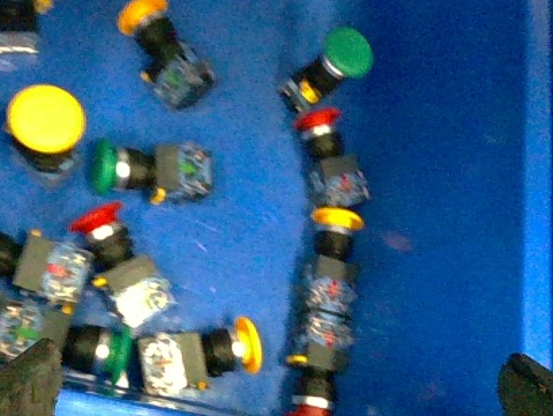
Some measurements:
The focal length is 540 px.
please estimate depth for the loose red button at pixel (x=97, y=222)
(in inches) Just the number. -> 11.8
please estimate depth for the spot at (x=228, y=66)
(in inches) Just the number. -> 16.2
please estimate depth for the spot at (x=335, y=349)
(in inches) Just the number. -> 13.6
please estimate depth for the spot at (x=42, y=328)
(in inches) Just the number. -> 10.2
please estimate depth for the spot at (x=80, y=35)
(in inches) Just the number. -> 14.0
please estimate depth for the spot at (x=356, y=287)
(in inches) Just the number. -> 14.7
